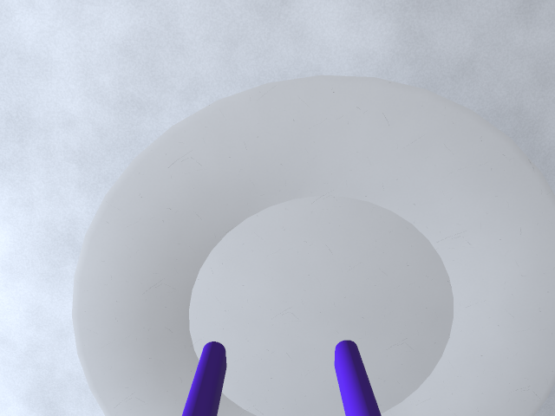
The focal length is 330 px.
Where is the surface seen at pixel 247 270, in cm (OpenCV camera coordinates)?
(-1.5, 3.1, 15.8)

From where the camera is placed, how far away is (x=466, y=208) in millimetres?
144

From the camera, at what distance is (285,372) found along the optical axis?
6.83 inches

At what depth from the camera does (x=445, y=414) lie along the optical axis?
0.174 m

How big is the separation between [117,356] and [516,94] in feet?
0.720

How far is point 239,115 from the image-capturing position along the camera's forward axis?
128mm

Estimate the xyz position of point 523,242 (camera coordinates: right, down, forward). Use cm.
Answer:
(10.9, 1.5, 14.5)

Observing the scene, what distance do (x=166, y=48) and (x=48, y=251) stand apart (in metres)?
0.112

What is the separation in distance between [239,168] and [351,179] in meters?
0.049

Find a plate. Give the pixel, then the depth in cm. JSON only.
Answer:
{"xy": [323, 258], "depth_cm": 15.7}

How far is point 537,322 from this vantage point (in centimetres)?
15.5

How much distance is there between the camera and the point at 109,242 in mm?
141

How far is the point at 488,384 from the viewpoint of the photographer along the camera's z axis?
167mm

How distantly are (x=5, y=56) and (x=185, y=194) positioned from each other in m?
0.094

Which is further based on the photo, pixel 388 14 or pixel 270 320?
pixel 270 320

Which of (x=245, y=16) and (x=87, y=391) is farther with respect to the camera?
(x=87, y=391)

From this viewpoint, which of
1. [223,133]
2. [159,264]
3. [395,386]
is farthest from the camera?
[395,386]

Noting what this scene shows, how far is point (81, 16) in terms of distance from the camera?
0.436 ft
